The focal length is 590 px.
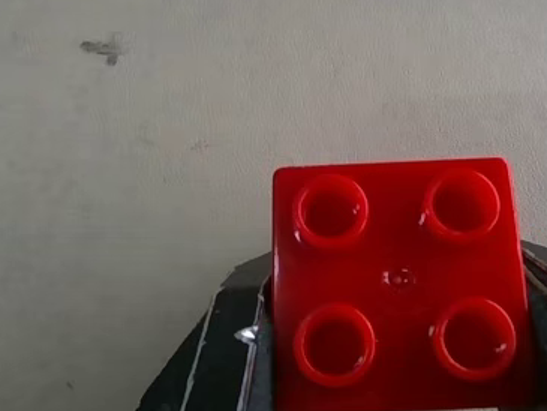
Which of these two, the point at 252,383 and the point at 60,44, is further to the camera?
the point at 60,44

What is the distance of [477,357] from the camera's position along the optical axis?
68 millimetres

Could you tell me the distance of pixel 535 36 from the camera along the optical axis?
0.410 ft

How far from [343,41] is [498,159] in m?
0.061

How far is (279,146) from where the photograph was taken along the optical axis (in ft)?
0.400

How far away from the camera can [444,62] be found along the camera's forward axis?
12.5 centimetres

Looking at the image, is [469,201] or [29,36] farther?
[29,36]

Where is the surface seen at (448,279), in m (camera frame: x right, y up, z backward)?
(0.022, -0.009, -0.071)

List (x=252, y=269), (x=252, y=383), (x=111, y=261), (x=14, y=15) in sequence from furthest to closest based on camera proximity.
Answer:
1. (x=14, y=15)
2. (x=111, y=261)
3. (x=252, y=269)
4. (x=252, y=383)

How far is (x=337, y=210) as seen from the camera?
7.6 centimetres

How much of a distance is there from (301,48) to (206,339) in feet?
0.254

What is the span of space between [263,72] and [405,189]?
62 millimetres

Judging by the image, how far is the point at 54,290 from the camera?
4.50 inches

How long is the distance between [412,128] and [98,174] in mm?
64

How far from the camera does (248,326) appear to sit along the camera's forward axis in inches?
2.84

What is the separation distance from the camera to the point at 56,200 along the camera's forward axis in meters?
0.122

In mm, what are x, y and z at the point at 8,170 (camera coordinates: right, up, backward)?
(-53, 7, -125)

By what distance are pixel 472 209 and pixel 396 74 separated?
5.9cm

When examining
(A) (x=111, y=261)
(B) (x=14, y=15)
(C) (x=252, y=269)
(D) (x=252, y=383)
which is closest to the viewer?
(D) (x=252, y=383)

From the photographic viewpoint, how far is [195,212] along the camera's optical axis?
0.118 meters

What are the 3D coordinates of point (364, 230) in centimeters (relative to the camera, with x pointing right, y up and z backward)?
(1.2, -0.3, -7.5)

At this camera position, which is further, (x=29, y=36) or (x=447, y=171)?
(x=29, y=36)
